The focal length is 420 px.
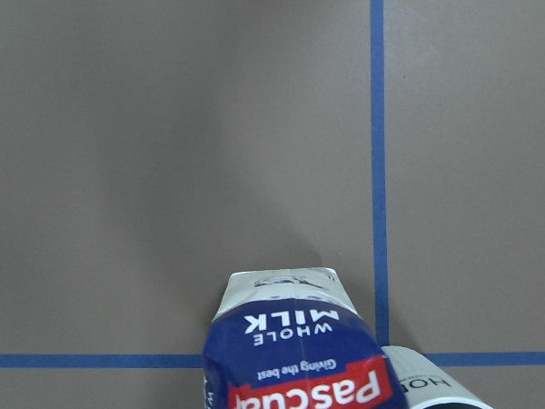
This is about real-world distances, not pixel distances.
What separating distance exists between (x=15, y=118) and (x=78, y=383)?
204mm

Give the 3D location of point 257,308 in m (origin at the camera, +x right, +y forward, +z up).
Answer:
(-0.007, 0.195, -0.048)

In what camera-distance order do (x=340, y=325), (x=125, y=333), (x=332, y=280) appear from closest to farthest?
(x=340, y=325) < (x=332, y=280) < (x=125, y=333)

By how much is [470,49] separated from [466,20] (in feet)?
0.075

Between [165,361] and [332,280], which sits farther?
[165,361]

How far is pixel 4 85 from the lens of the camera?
0.317 metres

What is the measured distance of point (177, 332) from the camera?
12.46 inches

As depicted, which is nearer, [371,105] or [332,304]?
[332,304]

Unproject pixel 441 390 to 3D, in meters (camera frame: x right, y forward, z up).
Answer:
(0.092, 0.228, -0.101)

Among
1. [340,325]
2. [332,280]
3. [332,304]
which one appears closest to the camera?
[340,325]

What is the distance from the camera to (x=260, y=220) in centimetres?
32.1

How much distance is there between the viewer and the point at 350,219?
0.323 meters

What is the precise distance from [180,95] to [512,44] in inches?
10.25

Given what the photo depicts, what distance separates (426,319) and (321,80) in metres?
0.200

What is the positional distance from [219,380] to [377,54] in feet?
0.868

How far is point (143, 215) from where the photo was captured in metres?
0.318

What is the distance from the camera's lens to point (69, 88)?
12.53 inches

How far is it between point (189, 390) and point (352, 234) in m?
0.170

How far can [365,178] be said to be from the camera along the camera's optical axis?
1.063 feet

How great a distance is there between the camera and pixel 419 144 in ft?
1.069

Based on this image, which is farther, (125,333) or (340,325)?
(125,333)

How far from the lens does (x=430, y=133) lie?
0.326 meters

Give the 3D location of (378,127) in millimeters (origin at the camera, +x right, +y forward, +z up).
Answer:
(81, 325, 59)
